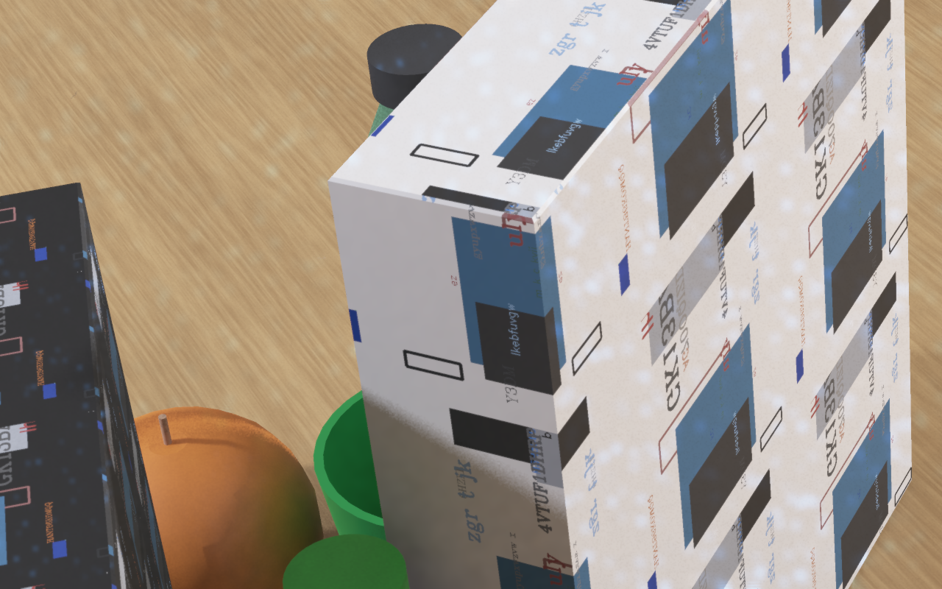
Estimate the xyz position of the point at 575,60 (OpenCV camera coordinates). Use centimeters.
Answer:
(2.5, -5.6, 65.8)

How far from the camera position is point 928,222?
1028 millimetres

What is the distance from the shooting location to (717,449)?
0.74 meters

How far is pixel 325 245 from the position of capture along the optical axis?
1058 mm

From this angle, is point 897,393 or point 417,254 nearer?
point 417,254

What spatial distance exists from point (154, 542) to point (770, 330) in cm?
17.7

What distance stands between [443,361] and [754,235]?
0.404 ft

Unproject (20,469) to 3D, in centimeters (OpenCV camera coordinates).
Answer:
(-9.9, 3.8, 60.4)

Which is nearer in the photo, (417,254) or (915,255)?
(417,254)

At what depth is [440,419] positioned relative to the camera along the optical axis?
656 millimetres

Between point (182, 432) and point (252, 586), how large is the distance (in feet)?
0.17

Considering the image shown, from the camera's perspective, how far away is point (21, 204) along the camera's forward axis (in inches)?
27.18

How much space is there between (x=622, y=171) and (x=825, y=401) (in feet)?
0.63

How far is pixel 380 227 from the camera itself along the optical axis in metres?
0.63

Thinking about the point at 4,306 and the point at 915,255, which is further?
the point at 915,255

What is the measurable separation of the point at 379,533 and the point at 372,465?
59 millimetres

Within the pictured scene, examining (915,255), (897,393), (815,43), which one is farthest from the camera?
(915,255)

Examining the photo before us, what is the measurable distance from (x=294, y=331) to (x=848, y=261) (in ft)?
0.90

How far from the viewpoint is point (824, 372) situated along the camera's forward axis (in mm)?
806

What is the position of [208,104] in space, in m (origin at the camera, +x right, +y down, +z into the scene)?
(-0.110, -0.079, 1.152)

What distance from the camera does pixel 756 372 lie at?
0.75 meters

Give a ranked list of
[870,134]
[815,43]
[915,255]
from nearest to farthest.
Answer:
1. [815,43]
2. [870,134]
3. [915,255]

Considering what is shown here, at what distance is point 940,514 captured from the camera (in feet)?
2.94
